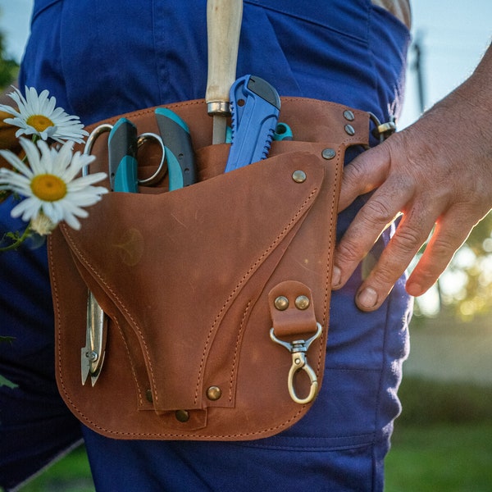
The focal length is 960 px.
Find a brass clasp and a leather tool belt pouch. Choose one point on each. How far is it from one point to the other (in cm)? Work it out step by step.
Brass clasp: pixel (300, 364), depth ≈ 66.7 cm
Leather tool belt pouch: pixel (208, 285), depth ≈ 67.8 cm
Gap in the image plane ≈ 8.4 cm
Depth gap = 67.8 - 66.7 = 1.1 cm
Straight-line distance = sqrt(gap in the image plane^2 + depth gap^2) = sqrt(8.4^2 + 1.1^2) = 8.5 cm
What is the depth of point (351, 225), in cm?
71.9
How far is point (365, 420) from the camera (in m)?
0.730
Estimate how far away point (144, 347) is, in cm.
68.4
